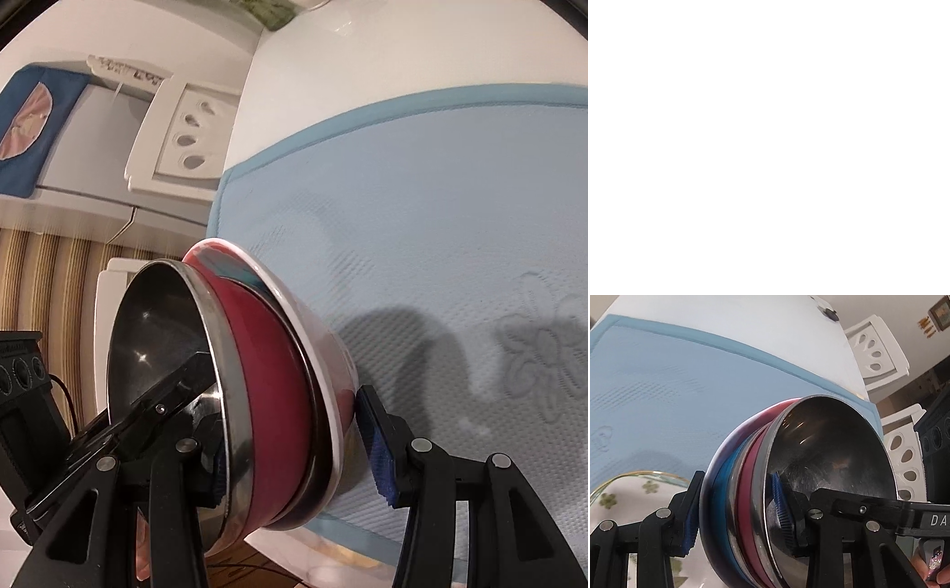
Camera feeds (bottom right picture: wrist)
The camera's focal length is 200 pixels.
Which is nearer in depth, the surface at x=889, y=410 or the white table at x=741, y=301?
The white table at x=741, y=301
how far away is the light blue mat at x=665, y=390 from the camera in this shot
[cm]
22.8cm
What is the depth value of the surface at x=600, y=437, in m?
0.166m
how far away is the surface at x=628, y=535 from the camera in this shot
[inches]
2.3in
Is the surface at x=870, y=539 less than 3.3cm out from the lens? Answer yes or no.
No
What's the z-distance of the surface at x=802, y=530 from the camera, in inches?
2.9in
